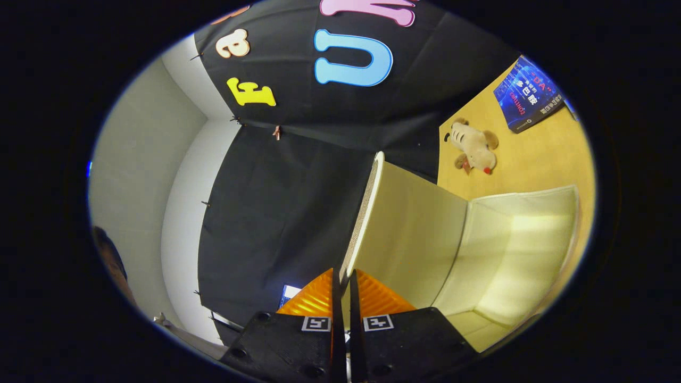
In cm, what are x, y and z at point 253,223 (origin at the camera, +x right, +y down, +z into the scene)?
(-60.3, 18.9, 102.2)

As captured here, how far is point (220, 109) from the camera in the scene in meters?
1.24

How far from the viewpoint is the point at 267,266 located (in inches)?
37.40

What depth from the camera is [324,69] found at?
0.53 metres

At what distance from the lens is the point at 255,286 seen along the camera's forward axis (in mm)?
912

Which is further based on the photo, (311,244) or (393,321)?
(311,244)

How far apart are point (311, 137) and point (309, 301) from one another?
48.04 inches

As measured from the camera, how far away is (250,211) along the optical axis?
3.427 feet

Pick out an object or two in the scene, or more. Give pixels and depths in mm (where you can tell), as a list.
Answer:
- yellow wooden table (537, 159)
- person (109, 260)
- box (572, 213)
- small plush dog (476, 148): 350 mm
- blue book (527, 98)

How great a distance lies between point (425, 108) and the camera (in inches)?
24.67

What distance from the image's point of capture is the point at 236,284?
0.91 metres

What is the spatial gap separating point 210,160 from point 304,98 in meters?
1.26

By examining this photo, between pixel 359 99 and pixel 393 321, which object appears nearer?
pixel 393 321

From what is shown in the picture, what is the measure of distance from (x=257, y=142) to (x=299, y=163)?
0.46 m

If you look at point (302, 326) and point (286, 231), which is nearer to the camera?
point (302, 326)

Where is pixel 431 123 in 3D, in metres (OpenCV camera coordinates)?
(0.427, -0.428, 0.713)

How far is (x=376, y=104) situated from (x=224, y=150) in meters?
1.47

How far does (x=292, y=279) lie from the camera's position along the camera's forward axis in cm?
92.5
